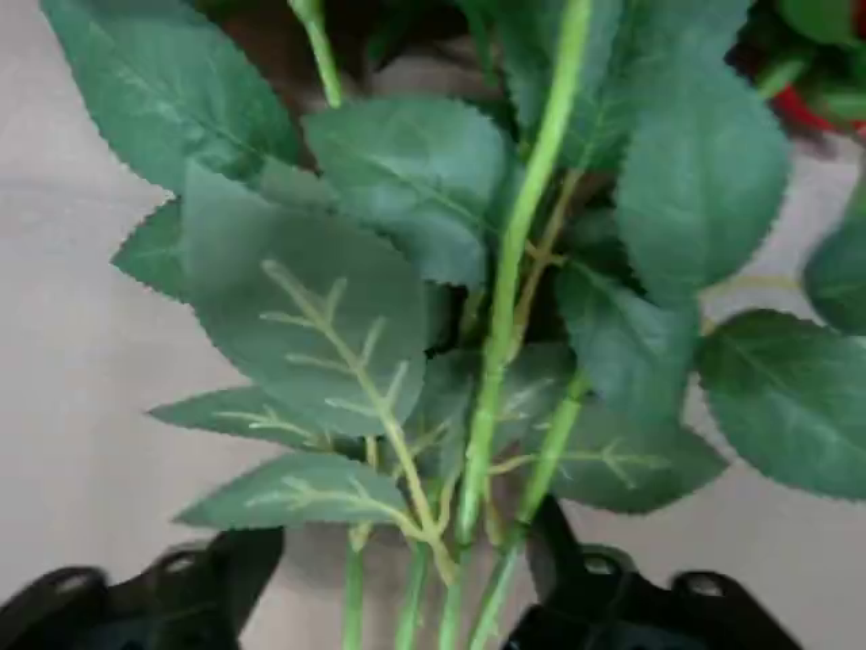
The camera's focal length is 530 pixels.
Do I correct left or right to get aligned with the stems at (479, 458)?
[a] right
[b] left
[a]
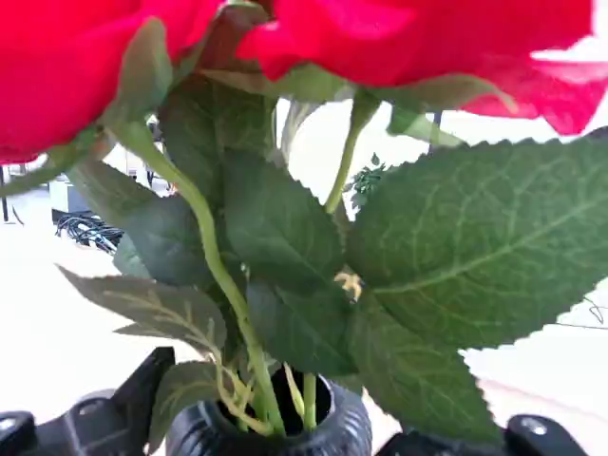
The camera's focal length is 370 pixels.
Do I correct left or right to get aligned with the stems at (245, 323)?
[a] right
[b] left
[b]
